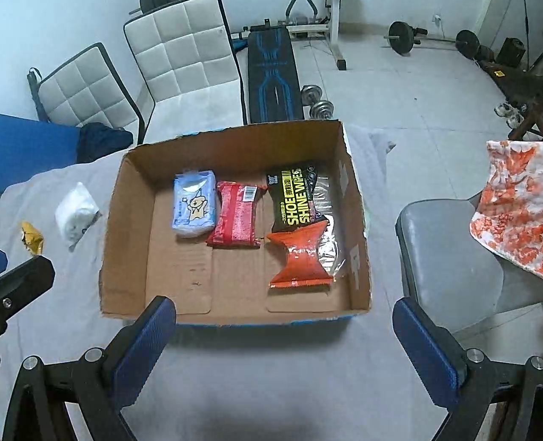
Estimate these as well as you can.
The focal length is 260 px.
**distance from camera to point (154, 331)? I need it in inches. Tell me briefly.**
3.5 in, roughly.

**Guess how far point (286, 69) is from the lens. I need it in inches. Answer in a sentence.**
It's roughly 54.2 in from the lens.

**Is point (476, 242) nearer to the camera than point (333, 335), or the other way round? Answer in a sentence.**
Point (333, 335) is the nearer one.

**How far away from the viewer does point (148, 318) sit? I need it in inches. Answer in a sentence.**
Point (148, 318) sits about 3.5 in away.

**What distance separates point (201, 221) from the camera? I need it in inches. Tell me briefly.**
15.1 in.

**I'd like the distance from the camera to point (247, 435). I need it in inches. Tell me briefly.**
11.5 in, roughly.

